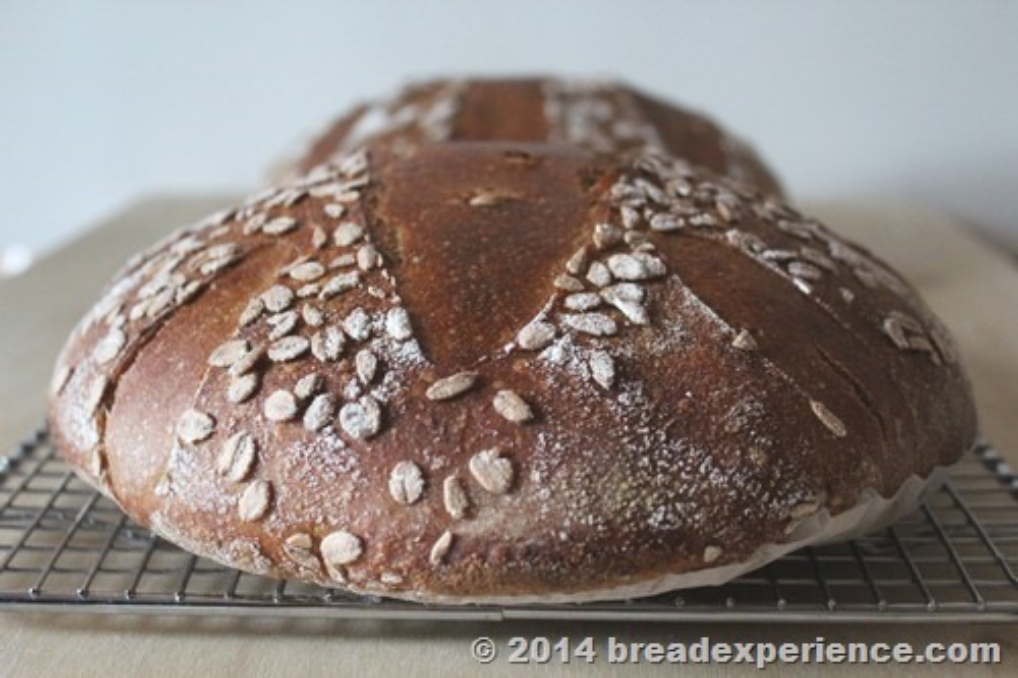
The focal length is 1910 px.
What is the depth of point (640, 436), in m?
0.49
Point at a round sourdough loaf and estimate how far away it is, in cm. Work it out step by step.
Position in the image: (507, 379)
Edges: (51, 396), (955, 371)
Size in the image = √((955 − 51)² + (396 − 371)²) = 904 px
True size ≈ 24.0 cm
Depth = focal length × true size / size in the image = 1910 × 24.0 / 904 = 50.7 cm
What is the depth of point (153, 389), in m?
0.52
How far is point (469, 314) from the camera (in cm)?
51.1
